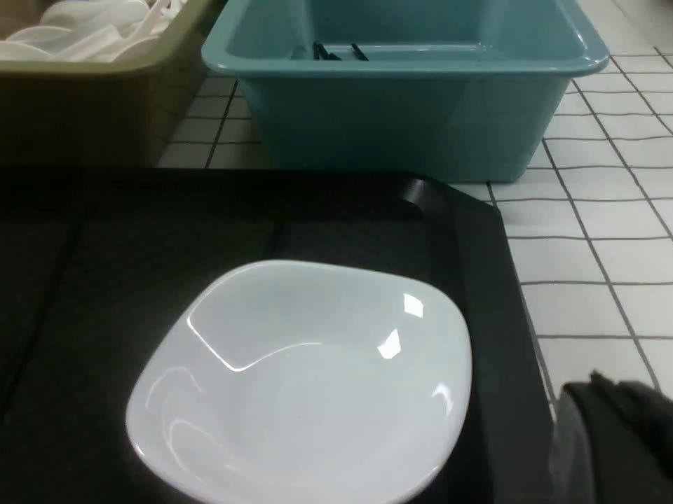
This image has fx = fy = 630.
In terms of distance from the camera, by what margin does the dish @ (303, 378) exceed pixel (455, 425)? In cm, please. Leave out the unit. 5.0
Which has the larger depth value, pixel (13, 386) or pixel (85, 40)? pixel (85, 40)
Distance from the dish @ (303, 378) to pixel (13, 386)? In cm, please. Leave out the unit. 13.3
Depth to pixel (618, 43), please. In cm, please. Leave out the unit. 61.9
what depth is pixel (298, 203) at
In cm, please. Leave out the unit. 41.1
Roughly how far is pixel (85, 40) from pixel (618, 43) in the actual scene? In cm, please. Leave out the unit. 49.1
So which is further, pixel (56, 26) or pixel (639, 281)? pixel (56, 26)
